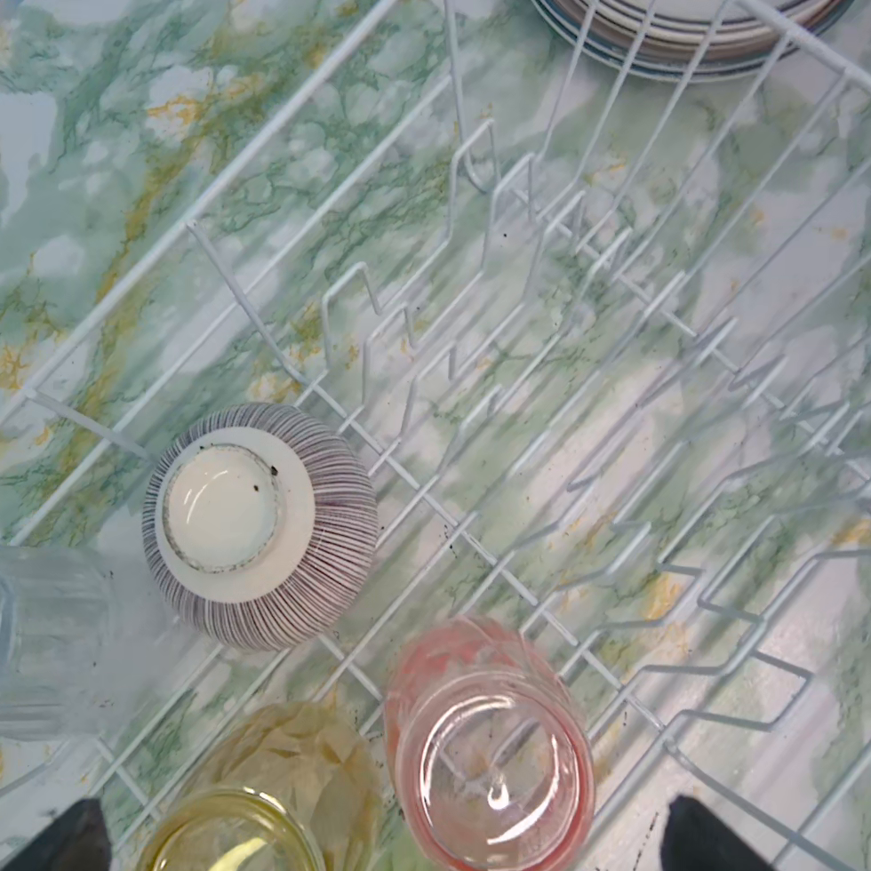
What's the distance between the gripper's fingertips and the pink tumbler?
10.7cm
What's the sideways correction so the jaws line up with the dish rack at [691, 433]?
16.3cm to the right
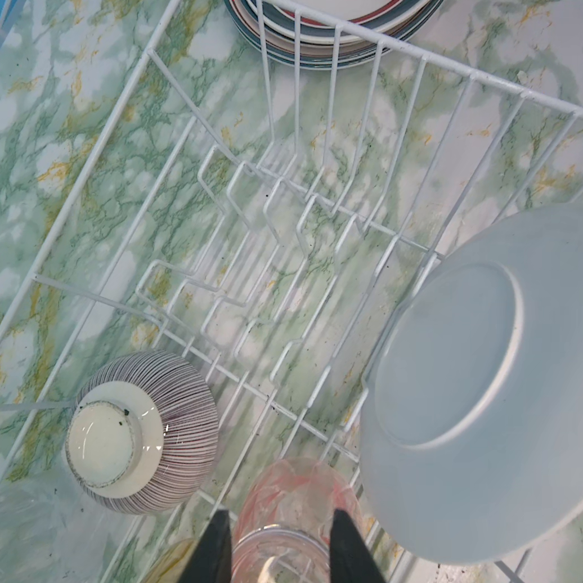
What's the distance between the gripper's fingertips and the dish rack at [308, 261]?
23.8cm
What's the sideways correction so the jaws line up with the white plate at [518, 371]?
9.5cm to the right
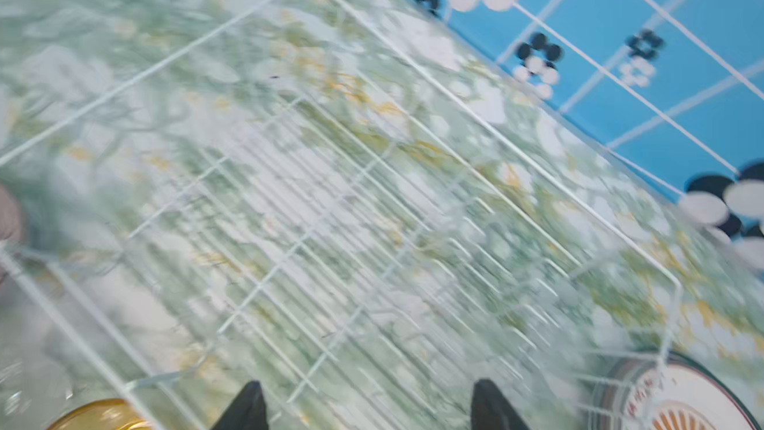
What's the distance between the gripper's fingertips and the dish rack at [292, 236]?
30.7cm
